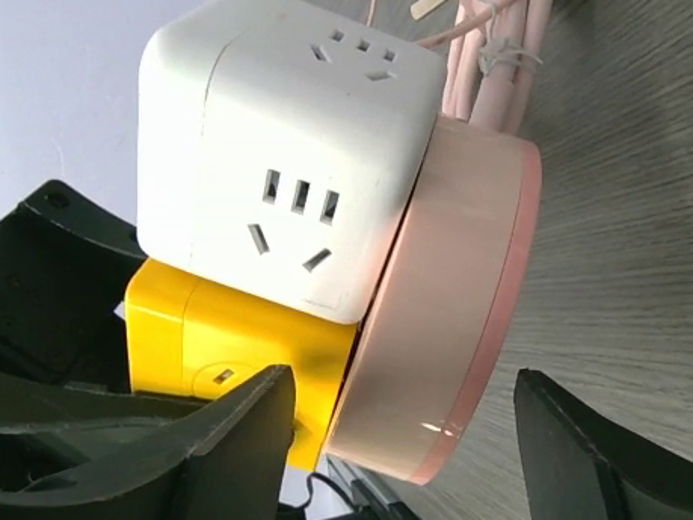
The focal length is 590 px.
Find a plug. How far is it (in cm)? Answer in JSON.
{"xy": [287, 115], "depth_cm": 11.6}
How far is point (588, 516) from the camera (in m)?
0.083
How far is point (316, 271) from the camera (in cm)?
13.1
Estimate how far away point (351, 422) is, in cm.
13.9
